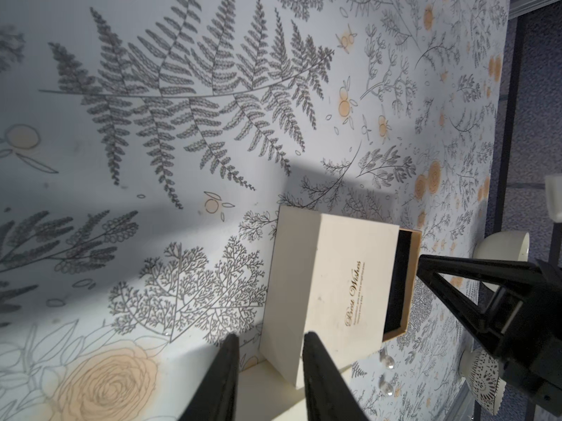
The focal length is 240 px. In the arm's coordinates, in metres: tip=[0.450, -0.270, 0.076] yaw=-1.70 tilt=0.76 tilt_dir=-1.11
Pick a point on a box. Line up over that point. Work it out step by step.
Box: at (331, 274)
Spot straight below the gripper: (213, 300)
Offset right in the image: about 0.056 m
Offset up in the image: about 0.012 m
Image right, in the arm's axes = (cos(yaw), sin(yaw)) = (cos(-1.70), sin(-1.70)) = (-0.129, -0.992)
Image up, in the arm's axes = (-sin(yaw), cos(yaw)) = (0.992, -0.129)
Move = offset right * image right + offset up * image up = 0.056 * (-0.129, -0.992) + 0.012 * (0.992, -0.129) = (0.005, -0.057) m
New position = tip + move = (0.450, -0.270) + (0.005, -0.057) = (0.455, -0.327) m
Length of the move = sqrt(0.005^2 + (-0.057)^2) = 0.057 m
Lined up to begin with (within 0.02 m)? 0.057 >= 0.02, so no
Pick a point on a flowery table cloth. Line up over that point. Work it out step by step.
Flowery table cloth: at (132, 126)
Spot straight below the gripper: (213, 300)
Offset right in the image: about -0.037 m
Offset up in the image: about 0.084 m
Image right, in the arm's axes = (cos(yaw), sin(yaw)) = (cos(-1.70), sin(-1.70)) = (-0.129, -0.992)
Image up, in the arm's axes = (-sin(yaw), cos(yaw)) = (0.992, -0.129)
Move = offset right * image right + offset up * image up = -0.037 * (-0.129, -0.992) + 0.084 * (0.992, -0.129) = (0.088, 0.026) m
New position = tip + move = (0.450, -0.270) + (0.088, 0.026) = (0.538, -0.244) m
Length of the move = sqrt(0.088^2 + 0.026^2) = 0.092 m
Lined up to begin with (within 0.02 m)? 0.092 >= 0.02, so no
